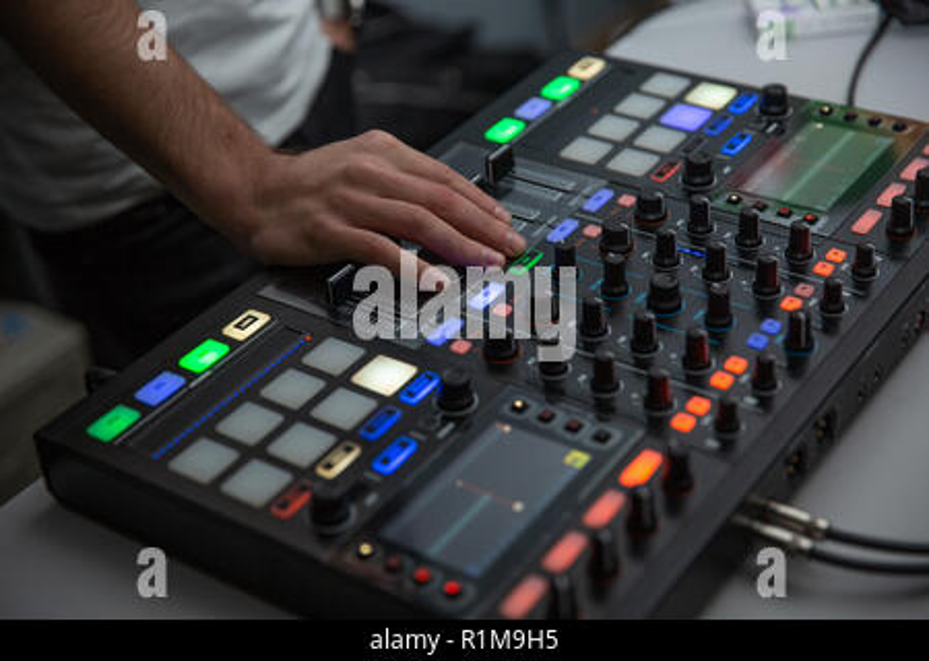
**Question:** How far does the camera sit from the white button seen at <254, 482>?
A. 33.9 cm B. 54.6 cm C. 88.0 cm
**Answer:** C. 88.0 cm

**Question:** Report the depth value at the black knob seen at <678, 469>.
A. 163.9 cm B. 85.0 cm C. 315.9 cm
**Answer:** B. 85.0 cm

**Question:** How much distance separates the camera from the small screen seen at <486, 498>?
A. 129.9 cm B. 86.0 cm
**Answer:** B. 86.0 cm

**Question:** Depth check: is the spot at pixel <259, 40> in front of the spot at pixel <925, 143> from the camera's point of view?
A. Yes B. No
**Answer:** B. No

